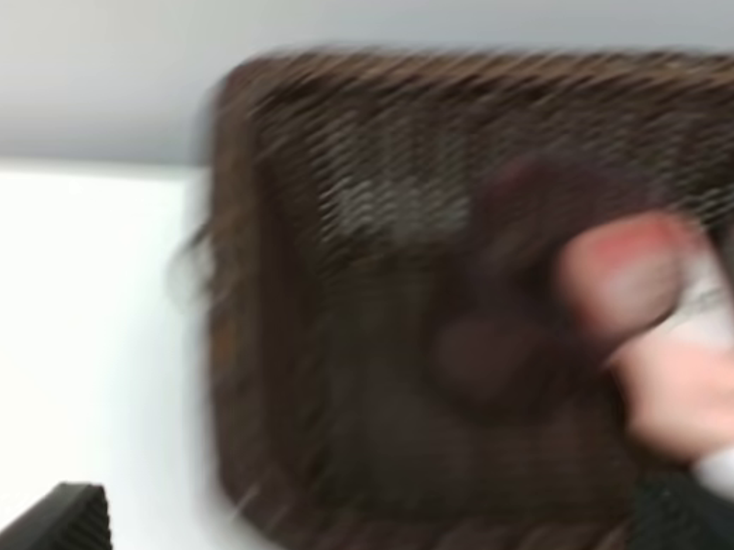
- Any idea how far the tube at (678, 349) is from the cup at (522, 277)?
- 7.1 centimeters
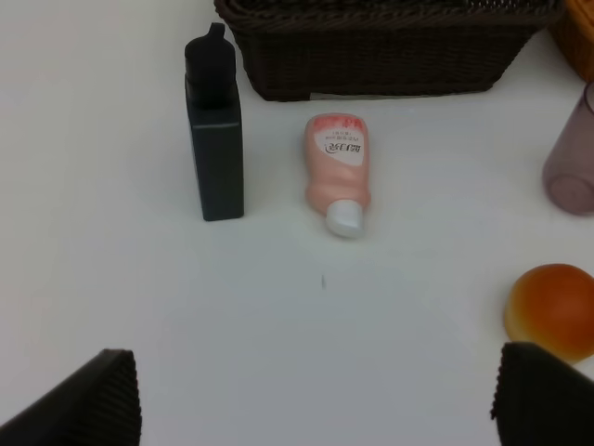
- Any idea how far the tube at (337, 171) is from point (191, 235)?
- 12.5 centimeters
